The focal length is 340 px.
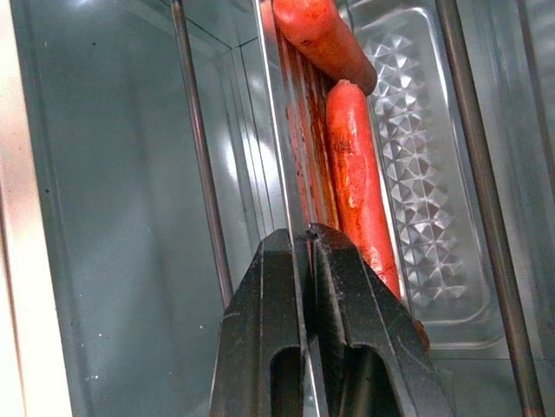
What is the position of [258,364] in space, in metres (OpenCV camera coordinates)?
(-0.002, 0.025, 0.055)

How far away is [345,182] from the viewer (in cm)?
12.6

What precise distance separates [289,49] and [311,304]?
0.09 metres

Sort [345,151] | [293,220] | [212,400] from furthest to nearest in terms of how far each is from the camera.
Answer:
[345,151], [293,220], [212,400]

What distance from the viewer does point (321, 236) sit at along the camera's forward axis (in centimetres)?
8.1

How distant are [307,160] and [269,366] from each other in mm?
72

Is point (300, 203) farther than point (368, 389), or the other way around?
point (300, 203)

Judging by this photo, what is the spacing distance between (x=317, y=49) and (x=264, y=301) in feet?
0.31

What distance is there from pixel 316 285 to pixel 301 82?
3.03 inches

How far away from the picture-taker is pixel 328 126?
0.439ft

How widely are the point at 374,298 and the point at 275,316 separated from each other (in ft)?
0.06

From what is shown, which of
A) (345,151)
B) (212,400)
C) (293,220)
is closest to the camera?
(212,400)

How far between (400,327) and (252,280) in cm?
2.9

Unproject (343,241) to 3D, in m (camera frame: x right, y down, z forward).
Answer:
(0.017, 0.008, 0.079)

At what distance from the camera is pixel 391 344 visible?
0.06 meters

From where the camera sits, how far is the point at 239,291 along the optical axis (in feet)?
0.23

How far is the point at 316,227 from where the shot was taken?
0.289 feet

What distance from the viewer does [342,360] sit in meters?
0.06

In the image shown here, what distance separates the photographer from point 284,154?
0.320 ft

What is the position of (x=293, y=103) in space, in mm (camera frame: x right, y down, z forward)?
(7, -34, 113)

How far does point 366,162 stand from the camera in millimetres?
127

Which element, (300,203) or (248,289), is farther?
(300,203)
